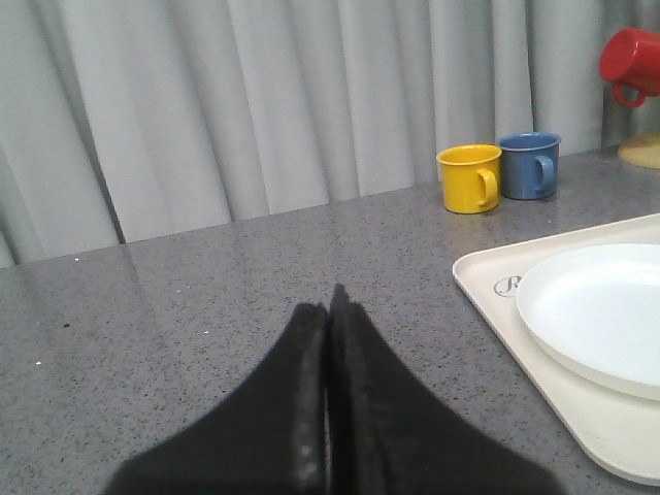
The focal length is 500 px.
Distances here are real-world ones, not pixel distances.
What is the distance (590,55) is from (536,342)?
51.6 centimetres

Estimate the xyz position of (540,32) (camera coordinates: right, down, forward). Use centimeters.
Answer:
(29.9, -27.4, 72.6)

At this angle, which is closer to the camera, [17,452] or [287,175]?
[17,452]

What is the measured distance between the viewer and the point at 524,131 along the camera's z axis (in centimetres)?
75.4

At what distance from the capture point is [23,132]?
65.5 cm

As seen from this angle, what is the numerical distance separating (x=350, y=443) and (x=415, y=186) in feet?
2.294

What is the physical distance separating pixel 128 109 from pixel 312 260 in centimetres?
31.7

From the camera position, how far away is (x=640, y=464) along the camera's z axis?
277 millimetres

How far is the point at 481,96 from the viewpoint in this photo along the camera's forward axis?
2.417 feet

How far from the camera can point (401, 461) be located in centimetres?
6.2

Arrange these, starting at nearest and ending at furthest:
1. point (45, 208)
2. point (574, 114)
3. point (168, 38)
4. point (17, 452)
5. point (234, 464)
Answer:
point (234, 464)
point (17, 452)
point (168, 38)
point (45, 208)
point (574, 114)

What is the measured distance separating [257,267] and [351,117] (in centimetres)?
26.6

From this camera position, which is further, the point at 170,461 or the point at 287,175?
the point at 287,175

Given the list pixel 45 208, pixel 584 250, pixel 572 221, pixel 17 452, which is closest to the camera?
pixel 17 452

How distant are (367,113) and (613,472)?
535 millimetres

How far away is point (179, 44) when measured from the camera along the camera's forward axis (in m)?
0.654

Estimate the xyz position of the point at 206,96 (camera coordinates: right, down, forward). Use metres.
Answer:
(-0.168, -0.173, 0.687)

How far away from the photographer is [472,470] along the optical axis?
0.061 m

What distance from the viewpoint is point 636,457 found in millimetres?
282

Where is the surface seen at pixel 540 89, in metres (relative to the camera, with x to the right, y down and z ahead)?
(0.310, -0.200, 0.752)

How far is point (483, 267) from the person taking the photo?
0.498m

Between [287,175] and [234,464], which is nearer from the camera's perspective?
[234,464]

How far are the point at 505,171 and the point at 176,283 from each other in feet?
1.400
